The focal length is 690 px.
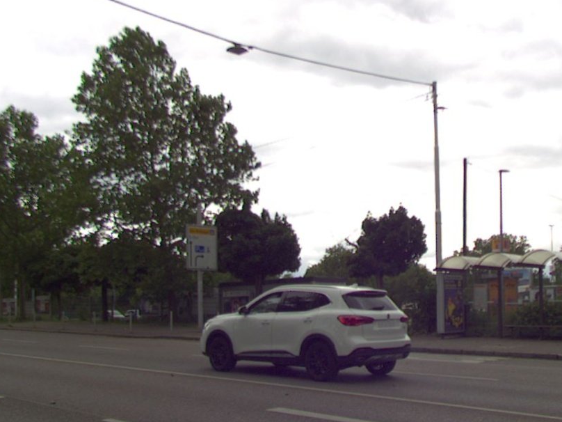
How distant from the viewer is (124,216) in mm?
31919

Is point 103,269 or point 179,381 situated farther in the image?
point 103,269

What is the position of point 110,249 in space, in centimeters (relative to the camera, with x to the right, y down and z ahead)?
(-843, 195, 3607)

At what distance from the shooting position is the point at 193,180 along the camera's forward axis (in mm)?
33379

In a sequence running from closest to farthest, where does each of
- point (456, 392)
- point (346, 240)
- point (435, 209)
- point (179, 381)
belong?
point (456, 392) → point (179, 381) → point (435, 209) → point (346, 240)

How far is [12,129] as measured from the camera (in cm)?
4787

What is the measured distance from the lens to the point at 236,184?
117 feet

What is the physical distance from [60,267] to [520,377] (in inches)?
1288

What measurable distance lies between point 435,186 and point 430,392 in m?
15.4

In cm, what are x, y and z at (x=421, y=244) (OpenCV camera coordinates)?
(556, 126, 2686)

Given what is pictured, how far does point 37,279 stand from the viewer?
45.6m

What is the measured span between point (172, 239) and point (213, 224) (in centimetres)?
315

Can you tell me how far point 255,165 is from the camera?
3687 cm

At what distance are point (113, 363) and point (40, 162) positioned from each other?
3417 cm

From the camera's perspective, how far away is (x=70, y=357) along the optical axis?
17.9m

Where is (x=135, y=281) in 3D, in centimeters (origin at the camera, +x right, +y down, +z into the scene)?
(-813, 394, 4045)

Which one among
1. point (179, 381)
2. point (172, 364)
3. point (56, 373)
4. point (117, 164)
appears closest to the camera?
point (179, 381)

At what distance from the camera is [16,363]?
16299mm

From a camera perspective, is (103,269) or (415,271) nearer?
(415,271)

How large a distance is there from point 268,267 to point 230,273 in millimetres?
1712

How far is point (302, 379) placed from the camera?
475 inches

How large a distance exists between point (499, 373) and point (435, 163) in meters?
12.7

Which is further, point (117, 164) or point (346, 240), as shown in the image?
point (117, 164)
